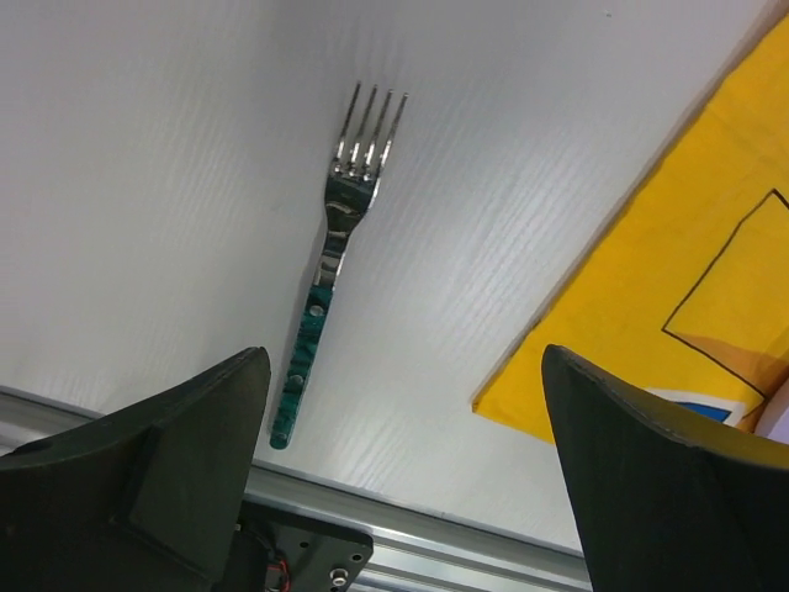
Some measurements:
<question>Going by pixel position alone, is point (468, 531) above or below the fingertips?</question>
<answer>below</answer>
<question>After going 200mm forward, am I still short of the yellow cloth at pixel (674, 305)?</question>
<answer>no</answer>
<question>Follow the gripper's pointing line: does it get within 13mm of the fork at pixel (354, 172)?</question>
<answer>no</answer>
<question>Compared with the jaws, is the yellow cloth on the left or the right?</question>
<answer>right</answer>
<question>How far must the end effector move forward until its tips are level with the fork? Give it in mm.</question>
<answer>107</answer>
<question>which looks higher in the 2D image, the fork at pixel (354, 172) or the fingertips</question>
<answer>the fork at pixel (354, 172)</answer>
